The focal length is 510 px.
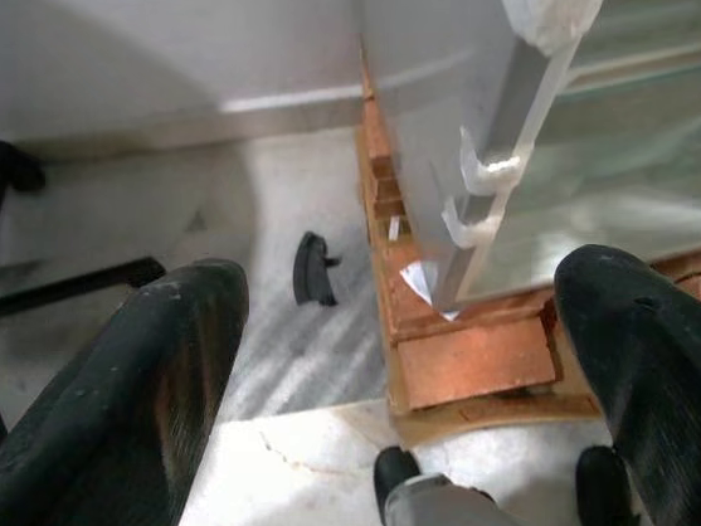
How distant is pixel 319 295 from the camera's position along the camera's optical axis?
0.820 m

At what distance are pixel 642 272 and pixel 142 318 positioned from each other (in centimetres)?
7.6

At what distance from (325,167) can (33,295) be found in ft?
1.621

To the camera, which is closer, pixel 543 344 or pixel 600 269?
pixel 600 269

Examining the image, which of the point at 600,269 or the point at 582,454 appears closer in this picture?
the point at 600,269

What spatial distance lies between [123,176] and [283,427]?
520 millimetres

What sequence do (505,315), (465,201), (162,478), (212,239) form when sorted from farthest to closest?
(212,239) → (505,315) → (465,201) → (162,478)

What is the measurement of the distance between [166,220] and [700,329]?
90.1 centimetres

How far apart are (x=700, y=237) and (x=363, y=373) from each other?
1.558 ft

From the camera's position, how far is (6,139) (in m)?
0.874

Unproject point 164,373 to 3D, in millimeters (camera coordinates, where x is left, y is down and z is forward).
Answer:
(23, 14, 66)

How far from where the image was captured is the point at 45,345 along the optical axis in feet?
2.796

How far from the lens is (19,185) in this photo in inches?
35.63

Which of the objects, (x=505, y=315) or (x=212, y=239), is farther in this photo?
(x=212, y=239)

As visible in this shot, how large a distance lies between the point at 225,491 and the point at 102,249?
44.9cm

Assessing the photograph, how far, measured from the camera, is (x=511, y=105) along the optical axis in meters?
0.217

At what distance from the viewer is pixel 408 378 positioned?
2.289ft

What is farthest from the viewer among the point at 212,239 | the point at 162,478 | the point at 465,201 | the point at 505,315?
the point at 212,239

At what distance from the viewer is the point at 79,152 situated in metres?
0.913

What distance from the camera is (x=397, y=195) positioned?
0.761 meters

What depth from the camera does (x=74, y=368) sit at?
0.064 meters

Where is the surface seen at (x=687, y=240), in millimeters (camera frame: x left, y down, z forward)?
(-381, -25, 557)

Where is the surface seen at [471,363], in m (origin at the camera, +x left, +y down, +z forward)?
(-0.166, 0.137, 0.698)
